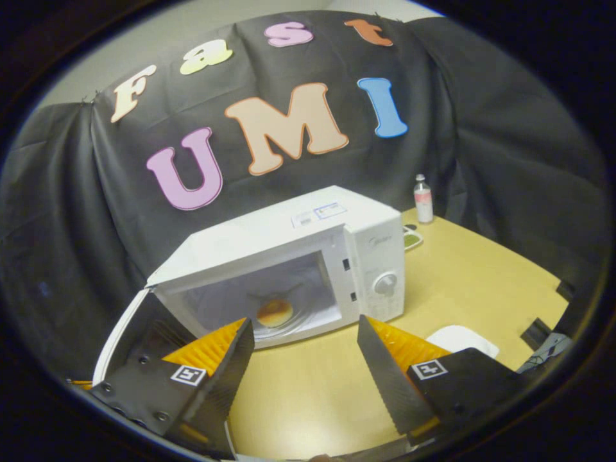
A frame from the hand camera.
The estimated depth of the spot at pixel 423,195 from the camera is 61.9 cm.
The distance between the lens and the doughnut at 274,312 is 41.5 cm.
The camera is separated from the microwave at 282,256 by 29.2 cm.
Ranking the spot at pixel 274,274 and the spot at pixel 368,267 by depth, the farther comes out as the spot at pixel 274,274.
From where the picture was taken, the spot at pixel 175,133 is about 56.8 cm away.
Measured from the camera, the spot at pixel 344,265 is 31.7 cm away.
